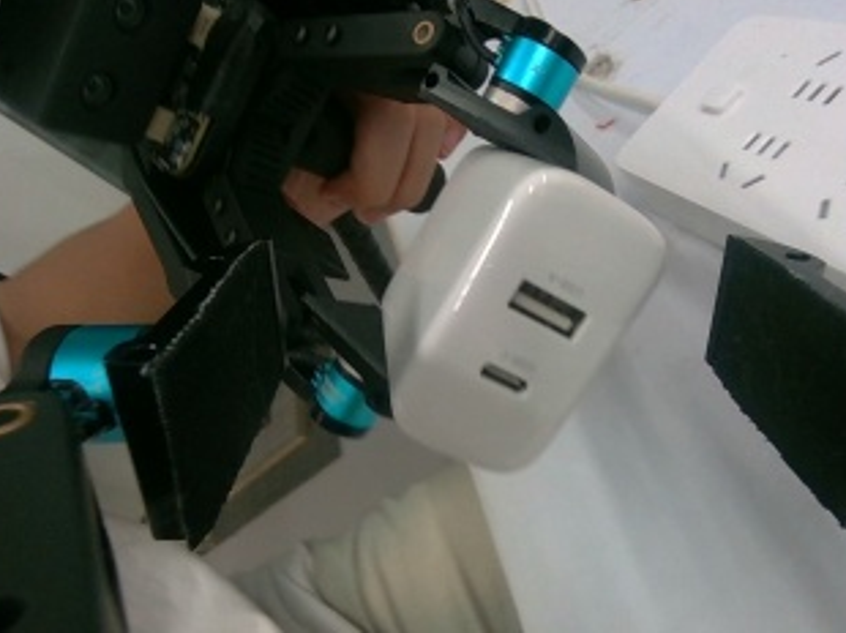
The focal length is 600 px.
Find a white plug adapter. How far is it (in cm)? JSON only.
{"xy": [533, 260], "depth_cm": 8.8}
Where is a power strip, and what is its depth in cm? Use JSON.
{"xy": [833, 143], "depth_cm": 19.4}
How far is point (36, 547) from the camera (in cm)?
5.1
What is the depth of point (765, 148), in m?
0.211
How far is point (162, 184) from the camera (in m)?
0.160
